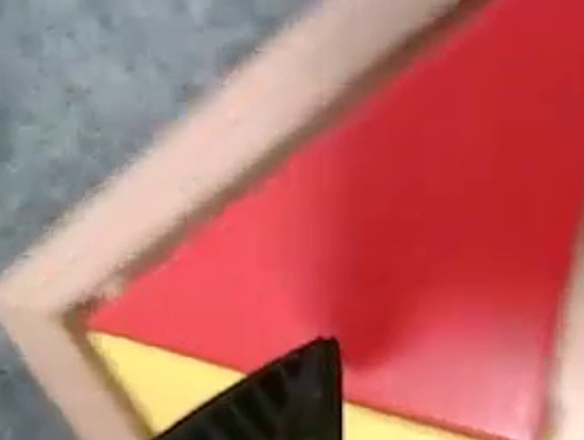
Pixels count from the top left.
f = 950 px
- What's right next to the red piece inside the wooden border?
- A yellow piece sits right against it.
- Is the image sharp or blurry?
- It's fairly blurry, with soft edges on most things.
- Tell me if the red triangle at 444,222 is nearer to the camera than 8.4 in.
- yes
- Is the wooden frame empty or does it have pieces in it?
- It has flat coloured pieces in it.
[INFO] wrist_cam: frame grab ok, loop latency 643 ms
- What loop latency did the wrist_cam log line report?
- 643 ms
